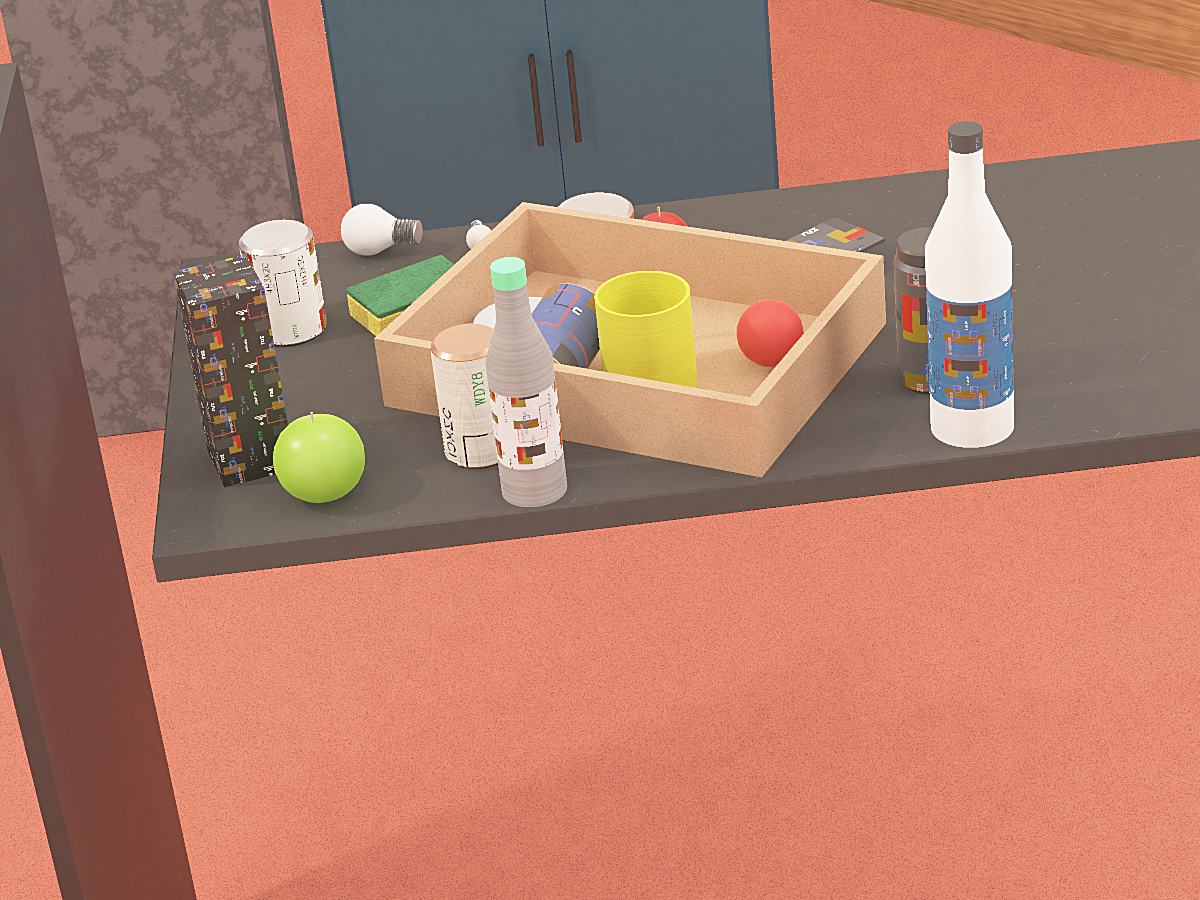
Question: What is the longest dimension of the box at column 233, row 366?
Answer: ~0.21 m.

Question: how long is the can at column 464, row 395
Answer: ~0.13 m.

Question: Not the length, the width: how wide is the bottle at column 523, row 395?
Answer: ~0.06 m.

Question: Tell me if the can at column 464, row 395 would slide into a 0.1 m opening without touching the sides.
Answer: Yes.

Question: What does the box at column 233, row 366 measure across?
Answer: ~0.08 m.

